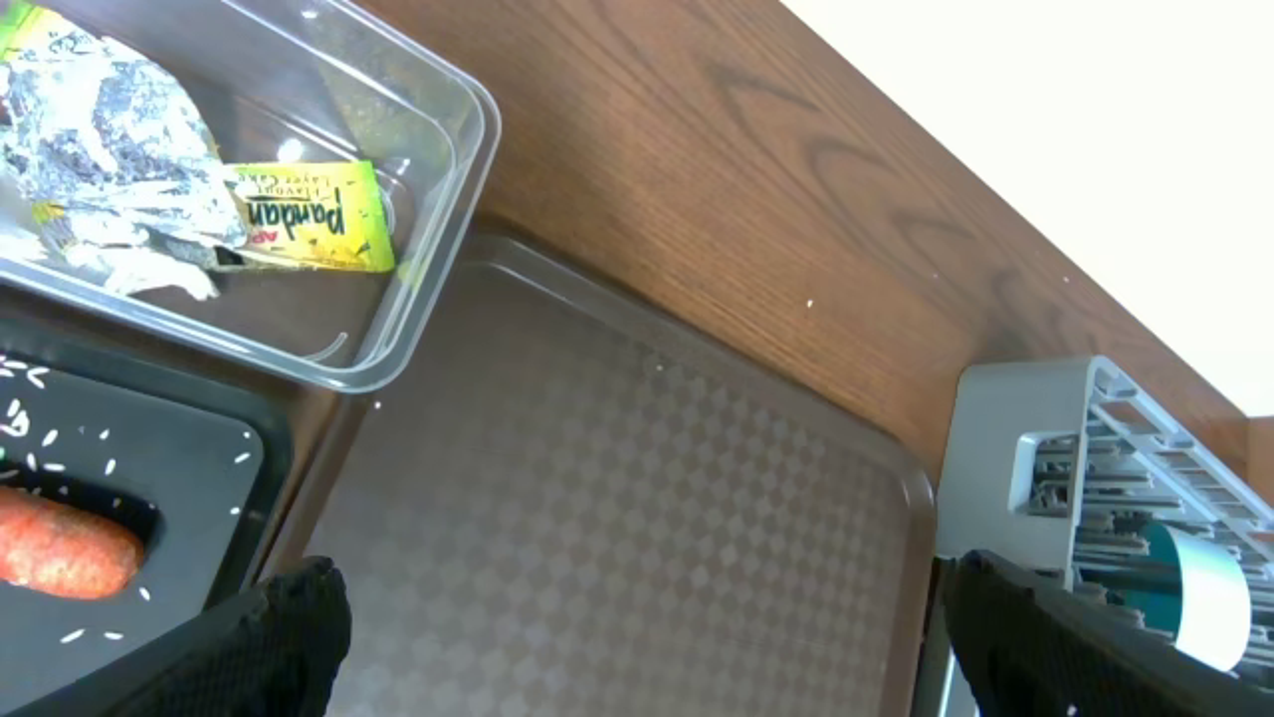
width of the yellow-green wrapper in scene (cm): 6.0
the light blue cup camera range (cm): 47.2
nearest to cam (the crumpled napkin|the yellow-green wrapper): crumpled napkin
